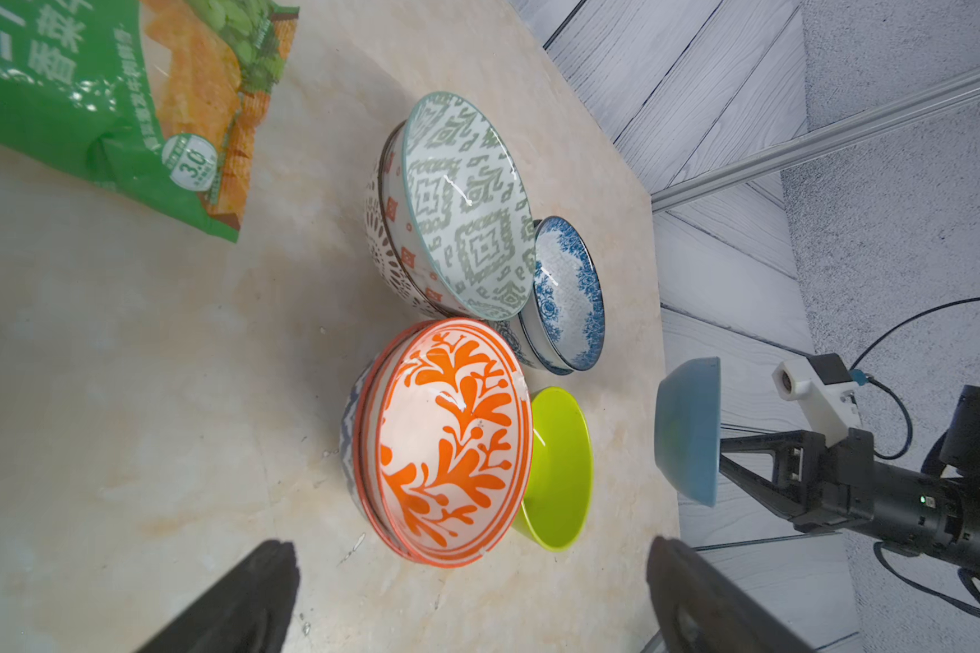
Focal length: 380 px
Need to align with the green snack bag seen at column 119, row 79: what's my horizontal and vertical correction? Give it in cm.
Answer:
Left: 11.8 cm, up: 10.3 cm
Are the gripper fingertips closer than 40 cm to the blue-white floral bowl seen at column 568, row 292? Yes or no?
Answer:
Yes
Going 20 cm along the direction the fingers point: short of the green snack bag still? Yes or no?
Answer:
No
